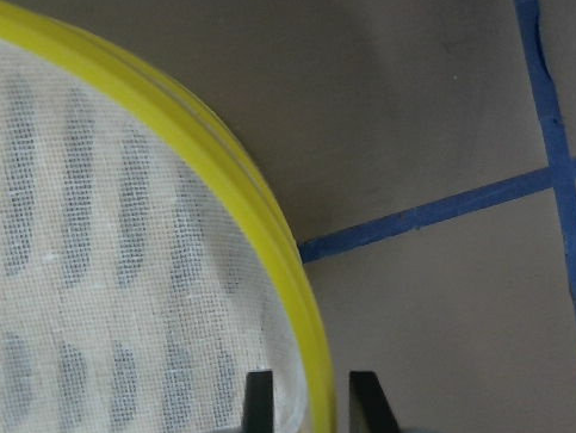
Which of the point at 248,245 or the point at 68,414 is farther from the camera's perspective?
the point at 68,414

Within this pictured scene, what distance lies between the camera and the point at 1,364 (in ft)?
0.554

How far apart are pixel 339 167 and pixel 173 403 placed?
0.121m

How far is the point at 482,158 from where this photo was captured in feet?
0.803

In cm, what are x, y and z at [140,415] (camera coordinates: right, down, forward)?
(-4.6, 6.2, 17.2)

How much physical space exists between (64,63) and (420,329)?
206 mm

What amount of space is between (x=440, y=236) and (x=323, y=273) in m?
0.056

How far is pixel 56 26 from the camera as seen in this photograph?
111mm

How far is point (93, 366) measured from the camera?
170 mm

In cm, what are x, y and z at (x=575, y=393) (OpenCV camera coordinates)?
(14.2, 8.7, 27.8)

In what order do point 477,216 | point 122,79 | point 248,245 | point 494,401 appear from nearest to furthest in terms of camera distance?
point 122,79 < point 248,245 < point 477,216 < point 494,401

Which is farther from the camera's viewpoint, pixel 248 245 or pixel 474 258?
pixel 474 258

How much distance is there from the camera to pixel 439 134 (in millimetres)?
241

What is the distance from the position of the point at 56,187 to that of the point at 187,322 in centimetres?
5.5

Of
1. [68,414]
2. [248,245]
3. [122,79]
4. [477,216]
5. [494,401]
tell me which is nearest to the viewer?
[122,79]

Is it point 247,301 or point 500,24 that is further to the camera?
point 500,24

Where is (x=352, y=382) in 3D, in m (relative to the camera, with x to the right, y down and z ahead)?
(0.017, 0.045, 0.151)

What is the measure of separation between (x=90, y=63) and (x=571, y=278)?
0.239m

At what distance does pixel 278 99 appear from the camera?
0.763 ft

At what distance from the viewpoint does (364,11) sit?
22.6cm

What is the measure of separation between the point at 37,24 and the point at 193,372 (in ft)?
0.350

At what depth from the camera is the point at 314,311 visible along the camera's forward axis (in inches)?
5.10

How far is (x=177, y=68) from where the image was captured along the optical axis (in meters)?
0.226
